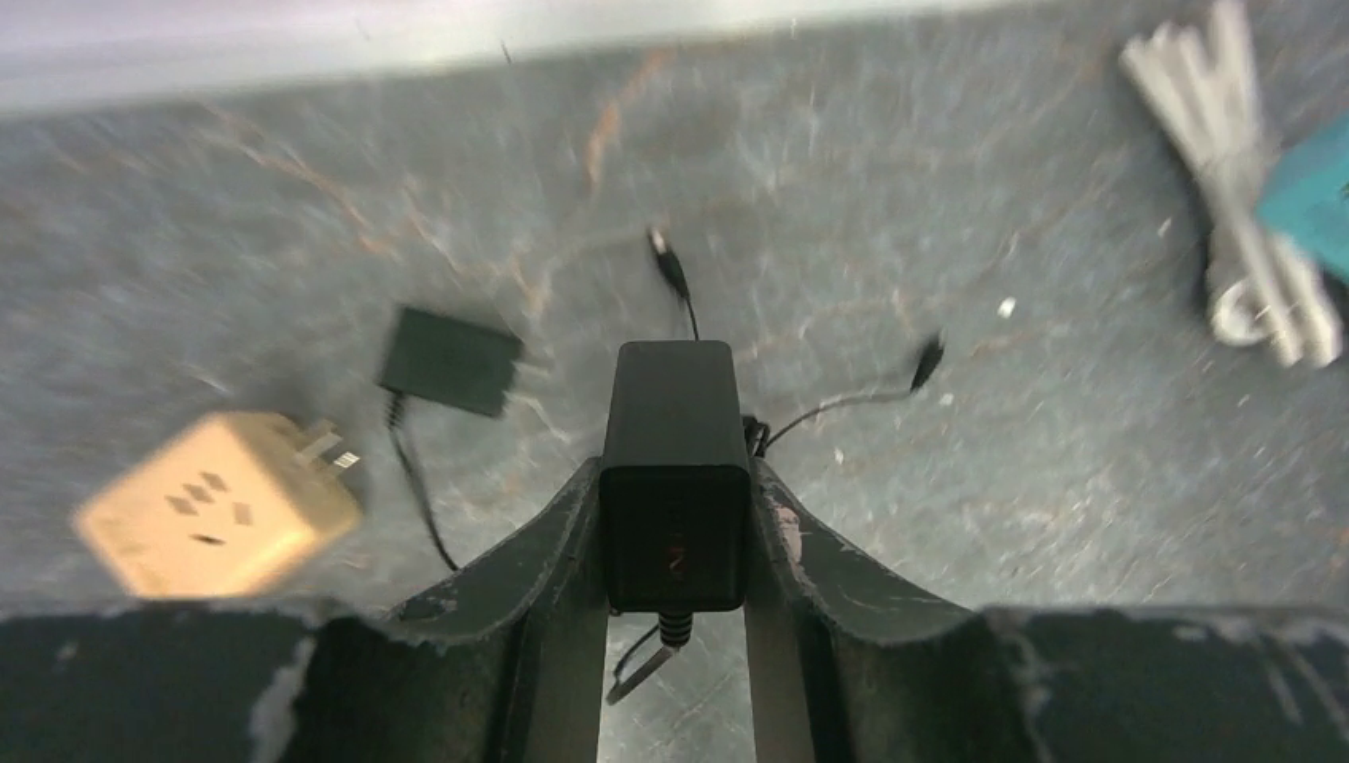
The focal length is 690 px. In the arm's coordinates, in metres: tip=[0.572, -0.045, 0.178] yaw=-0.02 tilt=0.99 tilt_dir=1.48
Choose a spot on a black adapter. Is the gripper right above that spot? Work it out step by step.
Black adapter: at (672, 417)
Going straight down, the gripper lands at: (676, 469)
Gap right in the picture ≈ -0.002 m
Gap up in the picture ≈ 0.011 m
Picture right, in the arm's axes = (cos(yaw), sin(yaw)) = (cos(-0.02), sin(-0.02)) = (1.000, -0.020)
Picture up, in the arm's axes = (-sin(yaw), cos(yaw)) = (0.020, 1.000)
Move = gap right × picture right + gap up × picture up = -0.002 × (1.000, -0.020) + 0.011 × (0.020, 1.000) = (-0.002, 0.011) m
Target = tip + move = (0.572, -0.045) + (-0.002, 0.011) = (0.570, -0.034) m
Length of the move = √((-0.002)² + 0.011²) = 0.011 m
Lined up (within 0.02 m)? 0.011 < 0.02, so yes
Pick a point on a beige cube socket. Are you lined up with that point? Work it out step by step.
Beige cube socket: at (215, 506)
Going straight down, the gripper lands at: (676, 469)
Gap right in the picture ≈ -0.145 m
Gap up in the picture ≈ -0.013 m
Picture right, in the arm's axes = (cos(yaw), sin(yaw)) = (cos(-0.02), sin(-0.02)) = (1.000, -0.020)
Picture up, in the arm's axes = (-sin(yaw), cos(yaw)) = (0.020, 1.000)
Move = gap right × picture right + gap up × picture up = -0.145 × (1.000, -0.020) + (-0.013) × (0.020, 1.000) = (-0.145, -0.010) m
Target = tip + move = (0.572, -0.045) + (-0.145, -0.010) = (0.427, -0.055) m
Length of the move = √((-0.145)² + (-0.010)²) = 0.145 m
Lined up (within 0.02 m)? 0.145 ≥ 0.02, so no
